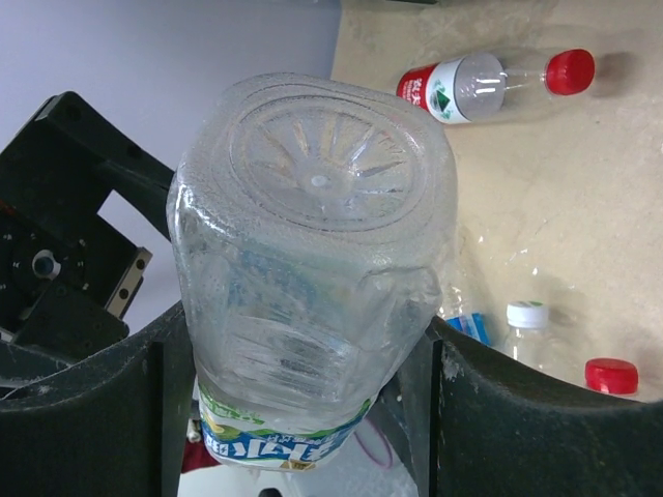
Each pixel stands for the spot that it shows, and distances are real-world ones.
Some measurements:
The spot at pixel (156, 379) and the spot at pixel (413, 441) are 6.9 cm apart.
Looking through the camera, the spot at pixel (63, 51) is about 59.5 cm away.
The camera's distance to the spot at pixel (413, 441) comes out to 11.9 cm.
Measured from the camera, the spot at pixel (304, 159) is 10.0 cm away.
